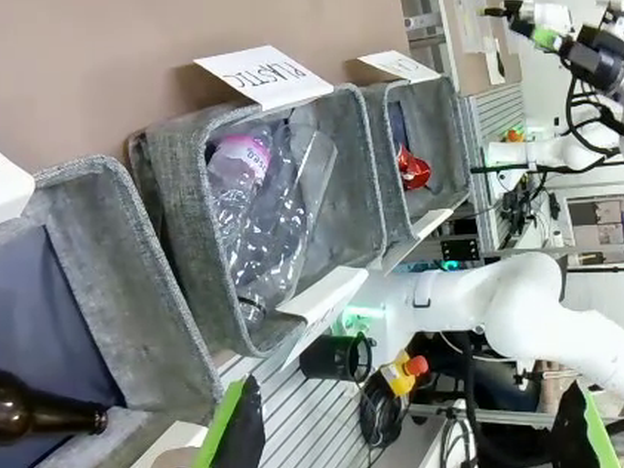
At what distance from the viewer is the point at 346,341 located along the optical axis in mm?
919

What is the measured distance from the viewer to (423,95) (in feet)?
3.063

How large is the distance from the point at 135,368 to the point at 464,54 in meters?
1.693

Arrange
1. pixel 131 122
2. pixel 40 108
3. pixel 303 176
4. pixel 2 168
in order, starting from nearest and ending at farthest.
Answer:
pixel 2 168 < pixel 40 108 < pixel 131 122 < pixel 303 176

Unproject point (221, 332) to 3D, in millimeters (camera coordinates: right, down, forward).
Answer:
(-82, 88, 475)

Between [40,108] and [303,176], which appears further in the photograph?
[303,176]

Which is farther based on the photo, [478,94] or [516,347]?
[478,94]

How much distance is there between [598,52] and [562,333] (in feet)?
1.424

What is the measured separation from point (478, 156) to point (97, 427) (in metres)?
1.747

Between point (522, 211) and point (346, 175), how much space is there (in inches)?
70.64

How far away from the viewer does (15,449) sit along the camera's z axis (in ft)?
1.157

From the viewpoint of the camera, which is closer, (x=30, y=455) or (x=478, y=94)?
(x=30, y=455)

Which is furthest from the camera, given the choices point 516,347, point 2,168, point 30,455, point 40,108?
point 516,347

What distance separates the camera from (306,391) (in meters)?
0.914

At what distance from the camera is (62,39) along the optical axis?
1.359 feet

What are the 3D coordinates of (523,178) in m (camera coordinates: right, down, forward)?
(0.920, -0.253, 2.217)

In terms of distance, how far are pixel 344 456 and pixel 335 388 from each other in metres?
0.146

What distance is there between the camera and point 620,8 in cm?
66.5

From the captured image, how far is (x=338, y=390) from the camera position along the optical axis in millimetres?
1001

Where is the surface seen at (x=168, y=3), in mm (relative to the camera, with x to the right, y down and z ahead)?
(-153, -240, 515)

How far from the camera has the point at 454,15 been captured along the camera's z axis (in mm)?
1726

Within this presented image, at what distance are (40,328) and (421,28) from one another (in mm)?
1720

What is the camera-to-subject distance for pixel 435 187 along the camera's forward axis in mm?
978
